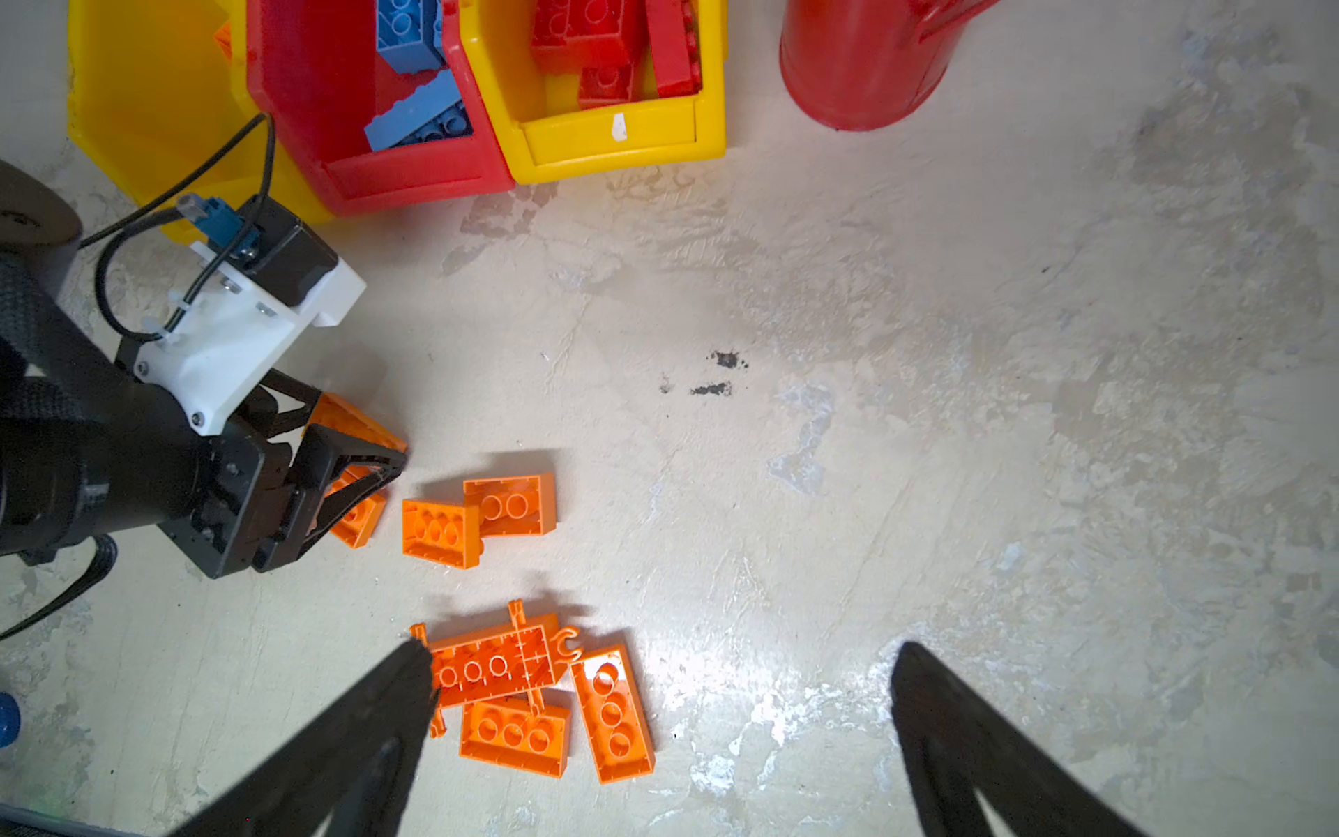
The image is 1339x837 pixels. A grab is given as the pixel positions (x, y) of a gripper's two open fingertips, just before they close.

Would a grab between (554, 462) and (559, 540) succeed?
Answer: No

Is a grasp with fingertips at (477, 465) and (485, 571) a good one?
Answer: Yes

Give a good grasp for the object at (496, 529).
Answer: [[475, 460], [482, 576]]

